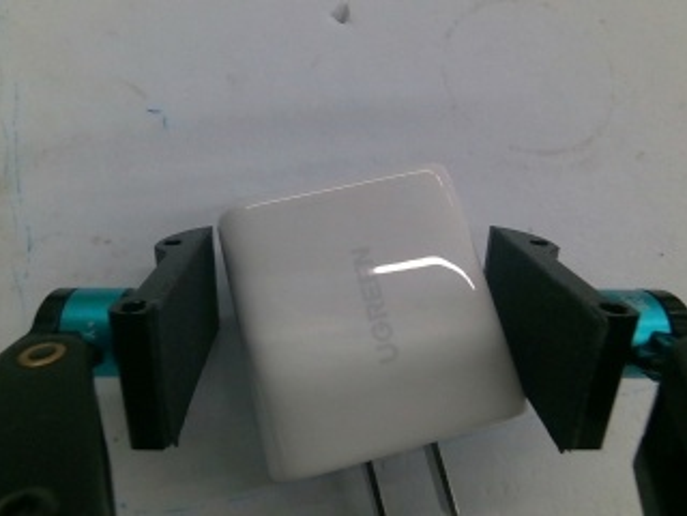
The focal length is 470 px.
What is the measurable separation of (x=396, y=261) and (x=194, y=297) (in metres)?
0.036

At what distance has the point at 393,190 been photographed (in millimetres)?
87

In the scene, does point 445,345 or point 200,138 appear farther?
point 200,138

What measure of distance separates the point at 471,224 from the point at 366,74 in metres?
0.049

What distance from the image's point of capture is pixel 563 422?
0.071m

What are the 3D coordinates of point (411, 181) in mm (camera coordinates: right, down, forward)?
(12, -14, 88)

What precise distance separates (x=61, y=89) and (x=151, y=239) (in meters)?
0.048

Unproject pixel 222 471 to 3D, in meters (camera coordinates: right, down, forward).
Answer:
(-0.026, 0.045, 0.096)

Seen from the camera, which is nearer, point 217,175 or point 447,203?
point 447,203

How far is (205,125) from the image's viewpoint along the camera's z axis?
0.116 meters

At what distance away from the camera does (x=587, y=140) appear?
129 mm

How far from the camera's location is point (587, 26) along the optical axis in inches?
5.48

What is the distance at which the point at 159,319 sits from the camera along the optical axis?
6.6 centimetres

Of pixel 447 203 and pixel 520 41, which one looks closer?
pixel 447 203

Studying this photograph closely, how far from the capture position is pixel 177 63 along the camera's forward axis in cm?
11.9

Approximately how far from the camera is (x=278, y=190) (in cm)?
11.4

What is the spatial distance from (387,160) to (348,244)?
4.4 centimetres

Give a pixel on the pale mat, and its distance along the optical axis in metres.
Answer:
(177,106), 0.116 metres

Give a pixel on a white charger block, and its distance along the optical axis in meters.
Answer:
(370, 323), 0.081 meters
